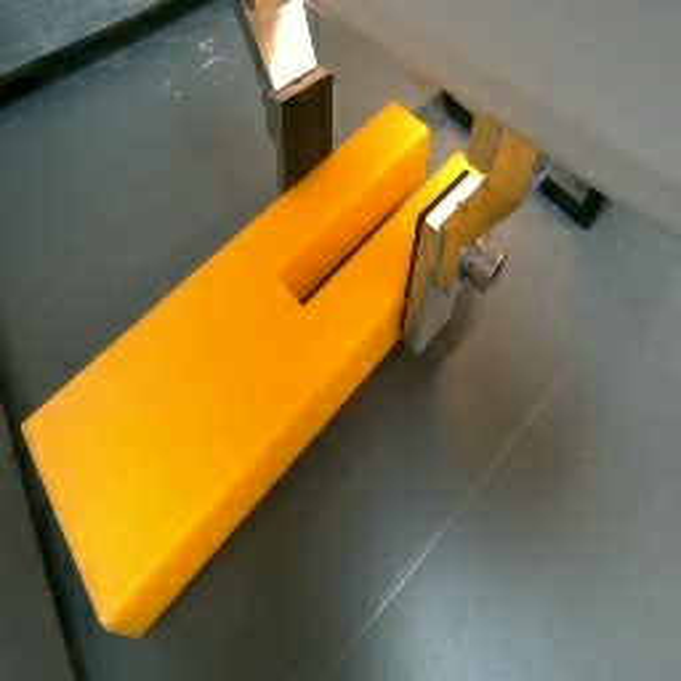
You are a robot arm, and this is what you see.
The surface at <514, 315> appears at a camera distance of 156 mm.
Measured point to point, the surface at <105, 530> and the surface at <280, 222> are 81 mm apart.
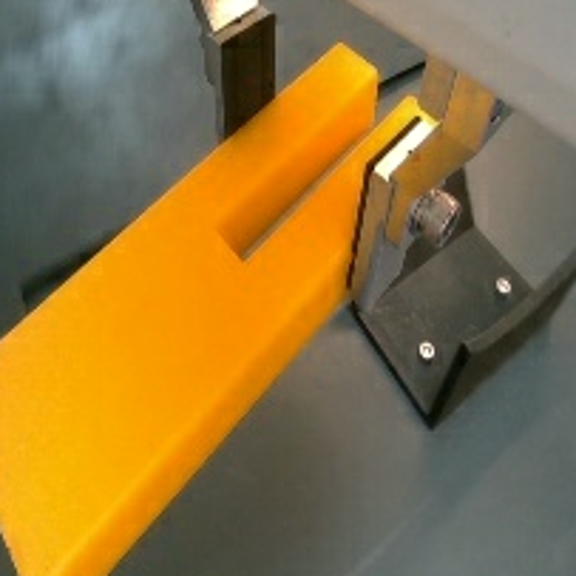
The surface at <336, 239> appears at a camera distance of 134 mm.
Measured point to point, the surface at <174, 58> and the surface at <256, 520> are 273 mm apart.
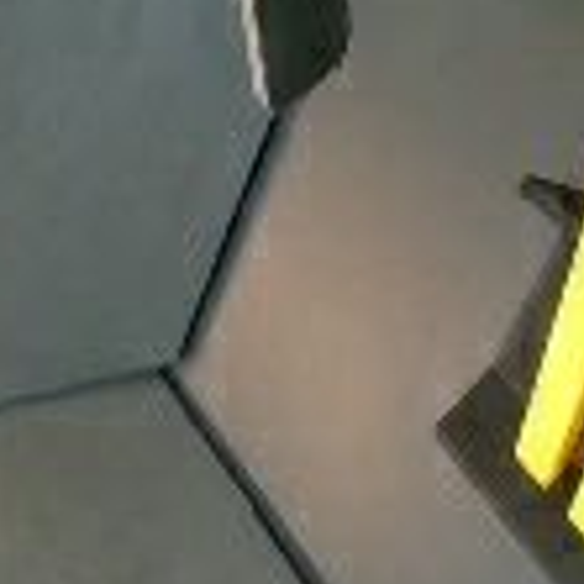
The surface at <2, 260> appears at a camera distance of 508 mm.
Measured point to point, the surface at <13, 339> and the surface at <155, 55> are 162 mm apart.
